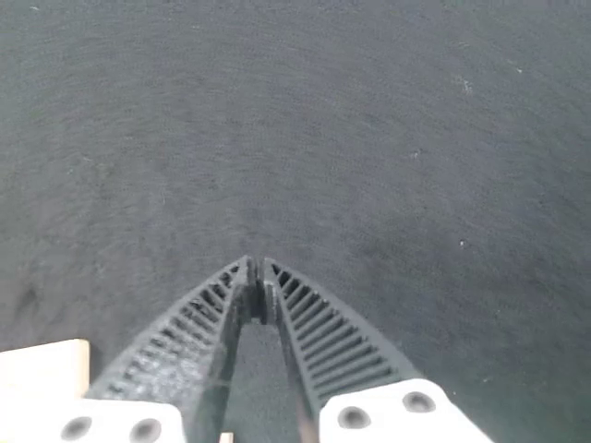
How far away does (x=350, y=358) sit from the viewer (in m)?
0.092

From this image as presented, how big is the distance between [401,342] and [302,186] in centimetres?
8.3

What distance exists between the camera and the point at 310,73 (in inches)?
8.96

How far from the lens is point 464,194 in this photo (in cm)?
19.3

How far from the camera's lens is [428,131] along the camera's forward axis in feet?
0.679

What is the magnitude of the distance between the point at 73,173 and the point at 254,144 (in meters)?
0.096

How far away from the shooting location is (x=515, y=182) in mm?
193

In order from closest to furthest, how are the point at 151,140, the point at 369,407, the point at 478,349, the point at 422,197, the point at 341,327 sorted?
the point at 369,407 < the point at 341,327 < the point at 478,349 < the point at 422,197 < the point at 151,140

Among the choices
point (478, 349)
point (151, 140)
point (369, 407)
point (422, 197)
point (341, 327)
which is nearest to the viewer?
point (369, 407)

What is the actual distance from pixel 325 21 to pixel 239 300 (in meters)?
0.185

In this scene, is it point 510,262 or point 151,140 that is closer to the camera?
point 510,262

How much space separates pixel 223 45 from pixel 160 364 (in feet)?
0.655

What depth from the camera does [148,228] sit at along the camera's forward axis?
0.664 ft

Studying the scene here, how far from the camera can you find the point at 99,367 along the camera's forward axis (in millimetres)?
180

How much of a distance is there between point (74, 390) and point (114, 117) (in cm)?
13.8

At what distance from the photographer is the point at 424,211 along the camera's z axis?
7.54 inches

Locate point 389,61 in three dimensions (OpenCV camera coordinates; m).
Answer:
(0.053, -0.082, 0.225)

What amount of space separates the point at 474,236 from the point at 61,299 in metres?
0.189

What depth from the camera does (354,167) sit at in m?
0.204

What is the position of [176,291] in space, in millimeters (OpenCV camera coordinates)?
(-51, 34, 189)

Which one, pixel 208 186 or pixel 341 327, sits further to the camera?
pixel 208 186

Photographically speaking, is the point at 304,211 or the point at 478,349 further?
the point at 304,211

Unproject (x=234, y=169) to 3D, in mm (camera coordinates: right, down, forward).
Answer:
(-28, -23, 210)
